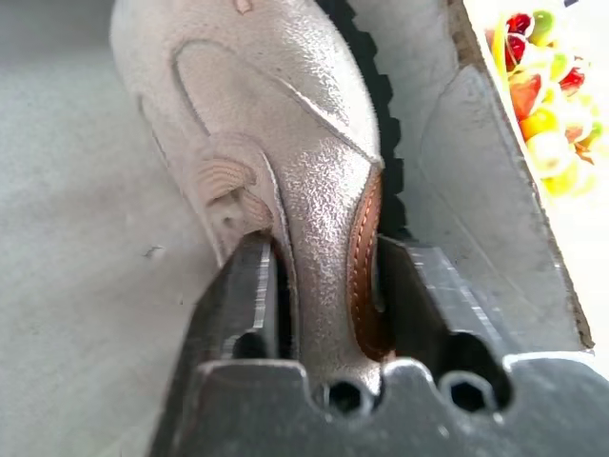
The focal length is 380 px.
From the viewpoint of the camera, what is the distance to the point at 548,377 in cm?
5.5

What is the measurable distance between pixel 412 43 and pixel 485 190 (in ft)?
0.13

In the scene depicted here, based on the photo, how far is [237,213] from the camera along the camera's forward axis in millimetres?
99

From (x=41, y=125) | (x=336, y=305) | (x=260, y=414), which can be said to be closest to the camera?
(x=260, y=414)

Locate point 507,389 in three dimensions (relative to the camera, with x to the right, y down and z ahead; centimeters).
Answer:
(3.1, 2.4, 5.5)

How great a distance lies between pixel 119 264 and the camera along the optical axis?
0.426 feet

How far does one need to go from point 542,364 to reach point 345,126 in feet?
0.18

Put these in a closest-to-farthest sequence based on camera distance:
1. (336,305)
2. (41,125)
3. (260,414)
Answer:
(260,414) < (336,305) < (41,125)

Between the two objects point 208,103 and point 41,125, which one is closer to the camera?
point 208,103

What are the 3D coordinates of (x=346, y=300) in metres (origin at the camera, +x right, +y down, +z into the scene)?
(0.010, 0.016, 0.082)

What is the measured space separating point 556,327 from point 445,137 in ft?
0.17

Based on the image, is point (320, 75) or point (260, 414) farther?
point (320, 75)

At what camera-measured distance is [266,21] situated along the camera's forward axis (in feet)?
0.27

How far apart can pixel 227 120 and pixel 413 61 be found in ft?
0.15

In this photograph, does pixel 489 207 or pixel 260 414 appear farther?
pixel 489 207

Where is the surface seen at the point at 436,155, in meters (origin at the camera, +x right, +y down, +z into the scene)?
(0.034, -0.018, 0.094)

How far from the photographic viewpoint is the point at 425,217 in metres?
0.10

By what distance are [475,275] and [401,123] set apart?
0.04m

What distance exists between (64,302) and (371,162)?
106 millimetres

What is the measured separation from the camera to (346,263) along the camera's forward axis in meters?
0.08

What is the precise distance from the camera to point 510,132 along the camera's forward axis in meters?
0.08

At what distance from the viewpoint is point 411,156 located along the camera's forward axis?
98mm

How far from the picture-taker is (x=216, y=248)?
112mm
